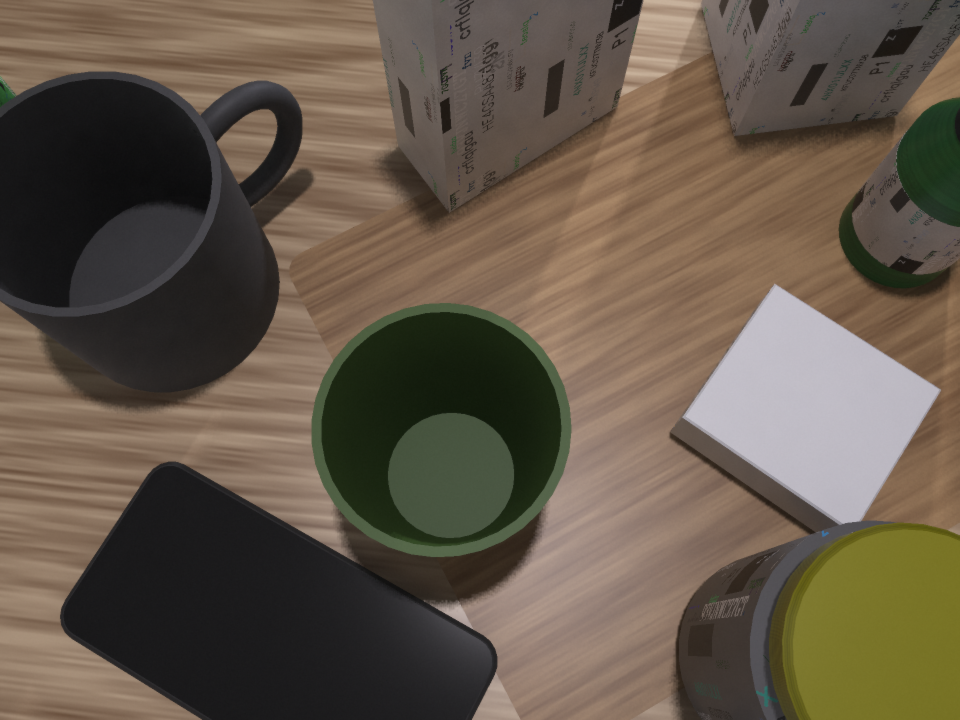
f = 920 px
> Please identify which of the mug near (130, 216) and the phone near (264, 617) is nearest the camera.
the phone
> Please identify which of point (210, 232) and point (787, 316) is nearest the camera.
point (210, 232)
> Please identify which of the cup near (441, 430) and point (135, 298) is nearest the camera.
point (135, 298)
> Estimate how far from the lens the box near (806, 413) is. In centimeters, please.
33.6 cm
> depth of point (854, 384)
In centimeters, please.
33.9 cm
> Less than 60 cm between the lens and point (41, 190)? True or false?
true
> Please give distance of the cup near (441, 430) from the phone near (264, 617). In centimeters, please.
9.4 cm
